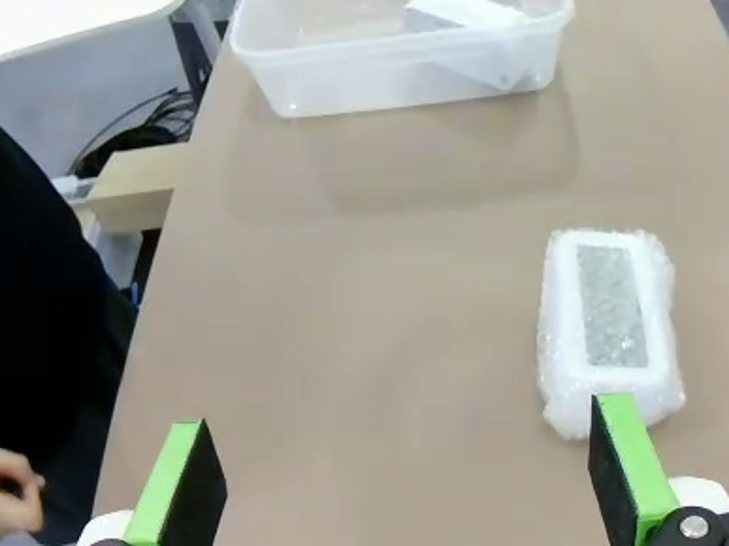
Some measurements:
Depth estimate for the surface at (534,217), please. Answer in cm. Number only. 57.4
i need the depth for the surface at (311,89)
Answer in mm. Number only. 652
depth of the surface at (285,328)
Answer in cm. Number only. 55.6
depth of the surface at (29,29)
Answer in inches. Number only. 38.5
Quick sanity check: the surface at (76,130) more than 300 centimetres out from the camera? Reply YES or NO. NO
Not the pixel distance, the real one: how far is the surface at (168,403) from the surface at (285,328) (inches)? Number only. 4.5
